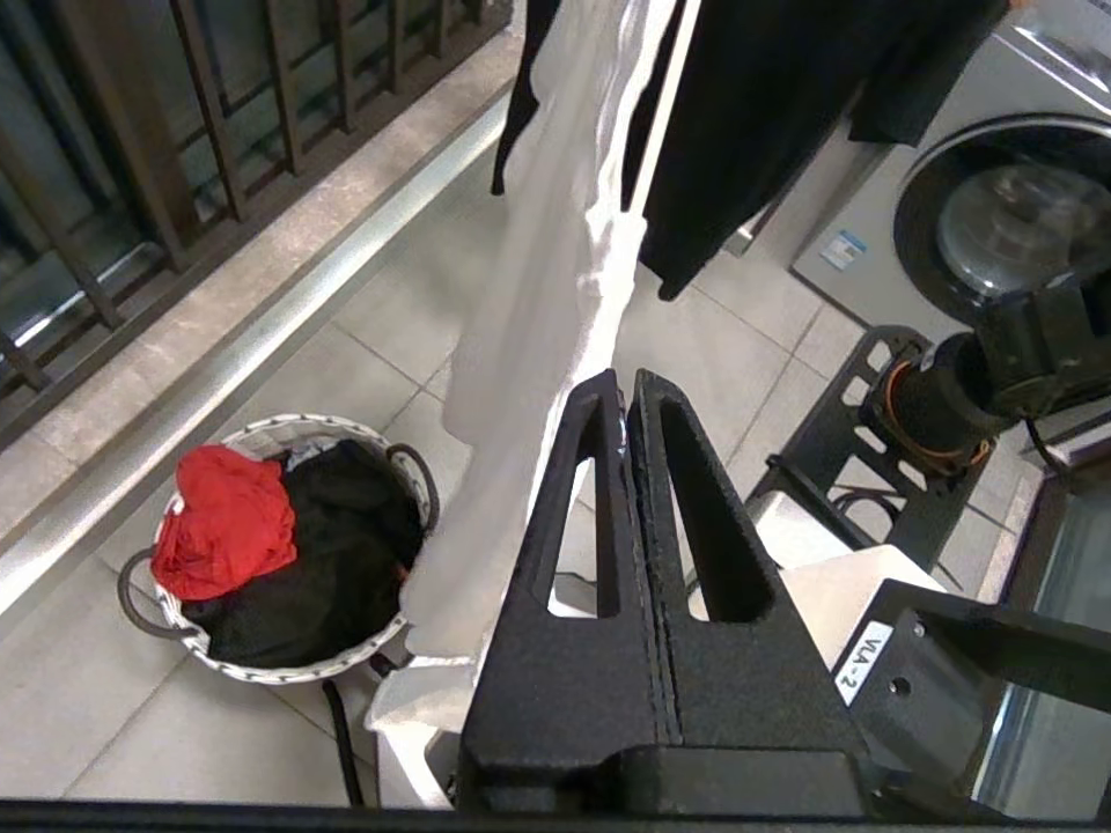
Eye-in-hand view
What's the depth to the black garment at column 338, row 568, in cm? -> Roughly 104.0 centimetres.
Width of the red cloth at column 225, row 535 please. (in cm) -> Roughly 17.7 centimetres.
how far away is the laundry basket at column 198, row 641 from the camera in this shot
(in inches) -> Roughly 38.1 inches.
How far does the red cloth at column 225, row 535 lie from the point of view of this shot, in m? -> Roughly 0.980 metres.
